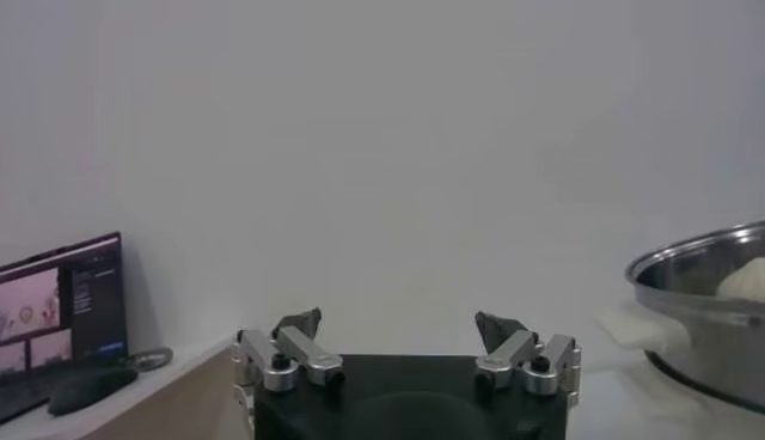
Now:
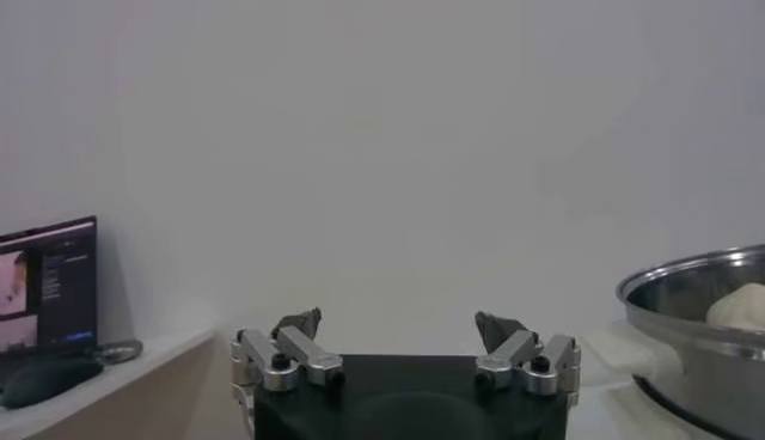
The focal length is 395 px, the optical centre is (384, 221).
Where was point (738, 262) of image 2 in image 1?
[744, 239]
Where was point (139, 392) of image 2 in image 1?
[170, 399]
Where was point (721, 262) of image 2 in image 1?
[727, 240]
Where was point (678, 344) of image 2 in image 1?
[686, 318]
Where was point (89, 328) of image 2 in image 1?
[119, 339]
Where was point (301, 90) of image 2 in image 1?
[309, 98]
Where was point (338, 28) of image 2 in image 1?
[341, 36]
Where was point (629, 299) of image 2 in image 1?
[638, 279]
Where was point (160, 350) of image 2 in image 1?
[189, 357]
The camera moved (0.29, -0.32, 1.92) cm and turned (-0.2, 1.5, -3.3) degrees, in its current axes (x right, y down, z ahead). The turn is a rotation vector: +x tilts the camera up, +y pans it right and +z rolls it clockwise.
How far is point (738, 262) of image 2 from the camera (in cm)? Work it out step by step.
Same point in image 1: (744, 239)
Lens distortion: small
With the camera's turn undone = (744, 239) rotated by (0.2, -1.5, 3.3) degrees = (724, 257)
Parallax in x = 724 − 738 = -14 px
Pixels from centre = 724 − 384 = 340 px
Depth = (focal length × move right − pixels from centre × move ahead) / parallax = (395 × 0.29 − 340 × 1.92) / (-14) = (114.55 − 652.8) / (-14) = -538.25 / (-14) = 38.4 cm
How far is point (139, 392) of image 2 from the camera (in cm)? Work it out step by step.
Same point in image 1: (170, 399)
Lens distortion: small
With the camera's turn undone = (170, 399) rotated by (0.2, -1.5, 3.3) degrees = (147, 387)
Parallax in x = 147 − 139 = 8 px, too small to triangulate
Depth by eye ≈ 76.4 cm
